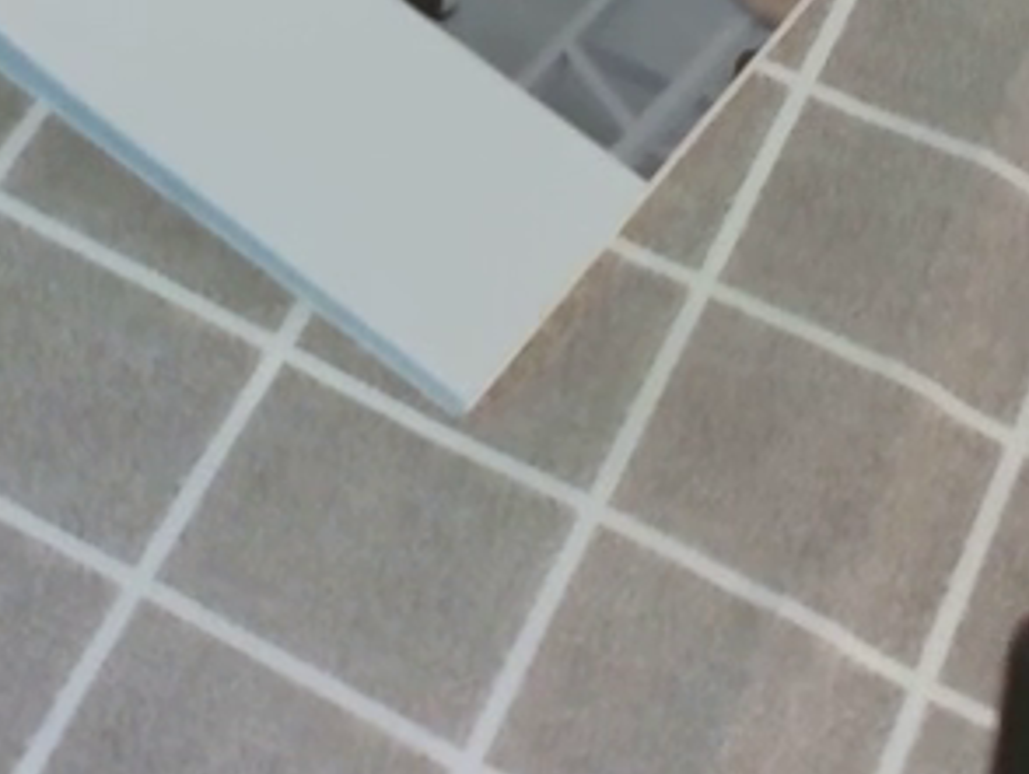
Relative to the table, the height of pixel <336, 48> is 0 cm.
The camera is 27 cm above the table.
